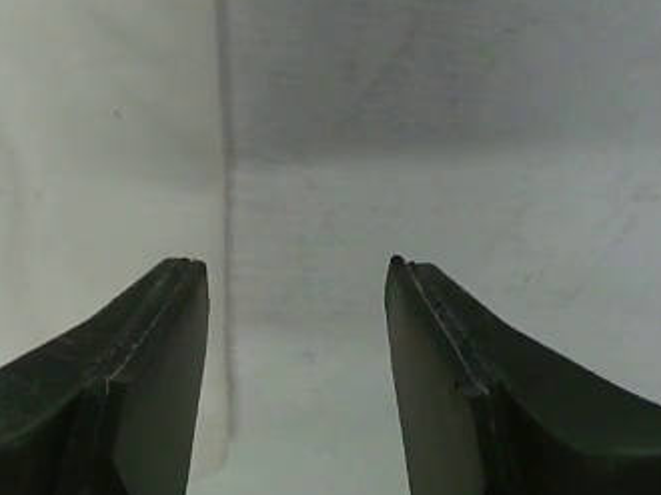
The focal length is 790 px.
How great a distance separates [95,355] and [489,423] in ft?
0.15

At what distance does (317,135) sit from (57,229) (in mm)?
67

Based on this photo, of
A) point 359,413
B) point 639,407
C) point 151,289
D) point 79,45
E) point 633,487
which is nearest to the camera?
point 633,487

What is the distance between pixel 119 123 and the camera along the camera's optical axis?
0.17m

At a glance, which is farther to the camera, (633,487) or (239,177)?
(239,177)

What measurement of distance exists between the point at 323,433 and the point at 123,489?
15.8 cm

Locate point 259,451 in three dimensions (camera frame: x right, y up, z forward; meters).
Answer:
(-0.022, -0.061, 0.245)

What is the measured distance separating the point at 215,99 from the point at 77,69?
0.100ft

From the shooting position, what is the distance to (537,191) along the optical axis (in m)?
0.20

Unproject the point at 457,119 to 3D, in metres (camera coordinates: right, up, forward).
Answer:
(0.030, 0.030, 0.184)

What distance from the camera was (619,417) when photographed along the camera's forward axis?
0.07 metres

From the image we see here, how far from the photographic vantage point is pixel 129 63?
0.17 m

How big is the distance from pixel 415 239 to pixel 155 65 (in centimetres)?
7.9

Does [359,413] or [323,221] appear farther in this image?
[359,413]

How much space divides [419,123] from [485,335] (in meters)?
0.09

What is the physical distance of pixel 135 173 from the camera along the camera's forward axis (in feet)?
0.60

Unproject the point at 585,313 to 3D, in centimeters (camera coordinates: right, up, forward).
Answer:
(7.1, -1.8, 22.6)

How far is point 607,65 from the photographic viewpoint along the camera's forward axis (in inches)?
7.11

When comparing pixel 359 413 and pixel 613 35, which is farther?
pixel 359 413

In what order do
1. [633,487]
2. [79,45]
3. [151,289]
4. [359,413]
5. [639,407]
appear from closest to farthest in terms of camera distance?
[633,487] → [639,407] → [151,289] → [79,45] → [359,413]

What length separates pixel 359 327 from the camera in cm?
21.9

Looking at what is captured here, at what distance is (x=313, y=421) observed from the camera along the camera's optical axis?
0.786 feet

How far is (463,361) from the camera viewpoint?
0.307 ft
